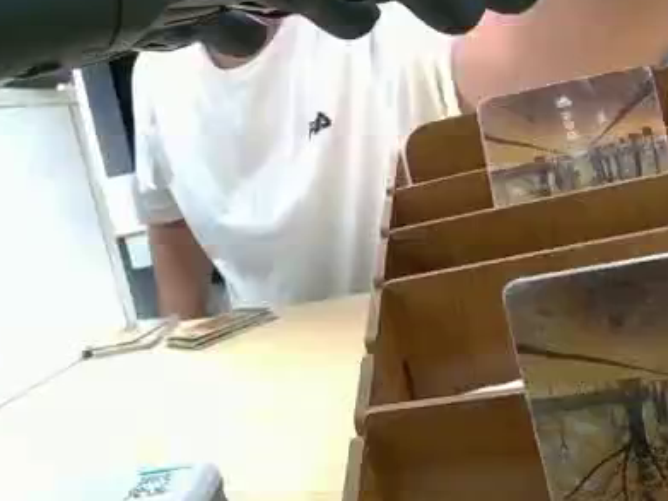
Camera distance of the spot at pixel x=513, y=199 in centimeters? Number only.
23.1
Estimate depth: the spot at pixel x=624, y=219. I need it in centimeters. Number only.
20.3
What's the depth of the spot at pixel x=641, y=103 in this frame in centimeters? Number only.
21.9
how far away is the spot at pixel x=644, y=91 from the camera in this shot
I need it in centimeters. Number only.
21.9
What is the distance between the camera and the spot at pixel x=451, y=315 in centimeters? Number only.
19.9
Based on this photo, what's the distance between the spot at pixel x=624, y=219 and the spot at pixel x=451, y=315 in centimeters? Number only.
5.5
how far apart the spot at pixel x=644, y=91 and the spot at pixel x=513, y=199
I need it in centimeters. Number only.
5.0
